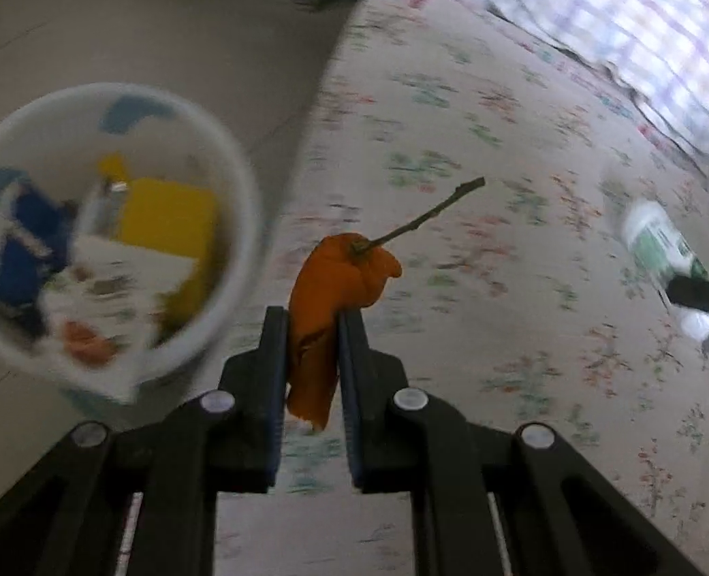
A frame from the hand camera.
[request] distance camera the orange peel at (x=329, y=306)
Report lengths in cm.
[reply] About 11.5 cm.
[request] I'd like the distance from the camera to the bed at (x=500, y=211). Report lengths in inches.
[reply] 10.2 in from the camera.
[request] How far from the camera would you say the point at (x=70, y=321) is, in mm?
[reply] I'd say 166 mm.
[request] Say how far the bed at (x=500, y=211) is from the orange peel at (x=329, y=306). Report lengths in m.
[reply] approx 0.185 m
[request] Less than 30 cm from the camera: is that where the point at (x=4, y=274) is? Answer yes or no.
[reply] Yes.
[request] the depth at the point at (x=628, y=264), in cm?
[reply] Roughly 28.7 cm from the viewpoint.
